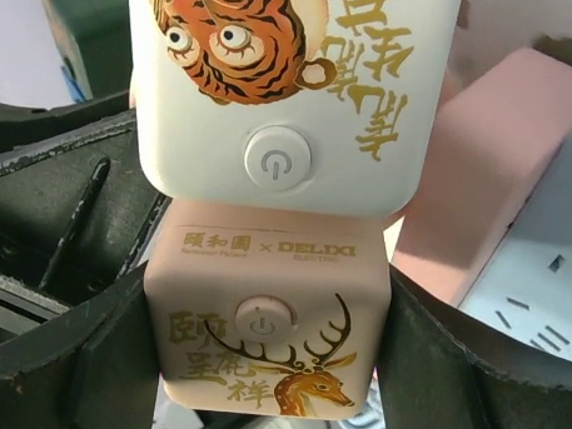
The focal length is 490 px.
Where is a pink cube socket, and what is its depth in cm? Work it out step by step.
Position in the image: (277, 383)
Endpoints: (147, 298), (382, 324)
Size in pixels = sqrt((382 - 147)^2 + (324 - 298)^2) = 236 px
True size ≈ 5.3 cm
Depth = focal length * true size / size in pixels = 490 * 5.3 / 236 = 11.0 cm
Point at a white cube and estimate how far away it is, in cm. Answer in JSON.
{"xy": [289, 39], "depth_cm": 8.2}
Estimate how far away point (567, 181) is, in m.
0.117
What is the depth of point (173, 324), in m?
0.113
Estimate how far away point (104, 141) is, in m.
0.146
